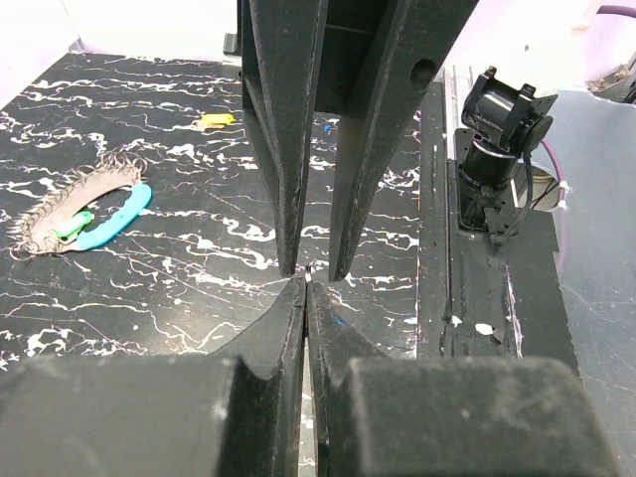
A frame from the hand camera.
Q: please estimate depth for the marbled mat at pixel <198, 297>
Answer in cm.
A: About 42.8 cm.
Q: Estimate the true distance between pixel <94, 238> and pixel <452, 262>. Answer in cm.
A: About 43.4 cm.
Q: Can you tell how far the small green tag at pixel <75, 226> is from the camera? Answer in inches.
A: About 19.2 in.
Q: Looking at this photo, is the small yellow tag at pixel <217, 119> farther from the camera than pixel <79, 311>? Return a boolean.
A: True
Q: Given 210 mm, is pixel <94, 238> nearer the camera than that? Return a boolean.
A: False
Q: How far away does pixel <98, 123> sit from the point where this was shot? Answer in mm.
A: About 627 mm.
